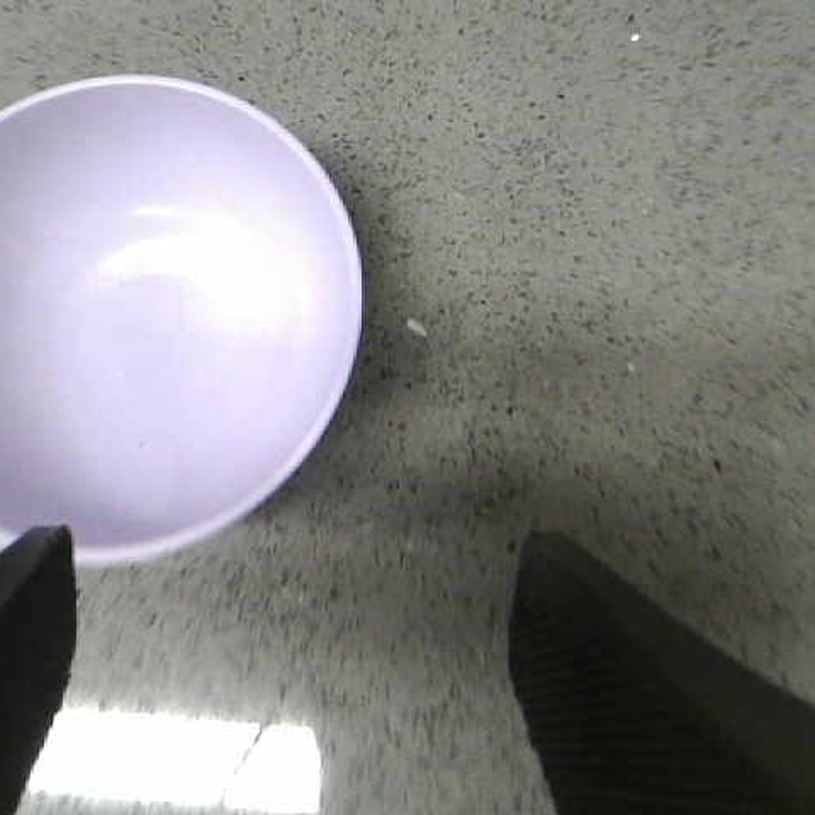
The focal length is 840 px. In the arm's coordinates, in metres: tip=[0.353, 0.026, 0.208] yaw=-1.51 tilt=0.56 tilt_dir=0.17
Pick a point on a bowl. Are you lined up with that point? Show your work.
Bowl: at (111, 321)
Spot straight below the gripper: (320, 563)
Gap right in the picture ≈ -0.069 m
Gap up in the picture ≈ 0.077 m
Picture right, in the arm's axes = (cos(yaw), sin(yaw)) = (cos(-1.51), sin(-1.51)) = (0.061, -0.998)
Picture up, in the arm's axes = (-sin(yaw), cos(yaw)) = (0.998, 0.061)
Move = gap right × picture right + gap up × picture up = -0.069 × (0.061, -0.998) + 0.077 × (0.998, 0.061) = (0.073, 0.074) m
New position = tip + move = (0.353, 0.026) + (0.073, 0.074) = (0.426, 0.100) m
Length of the move = √(0.073² + 0.074²) = 0.104 m
Lined up (within 0.02 m)? 0.104 ≥ 0.02, so no
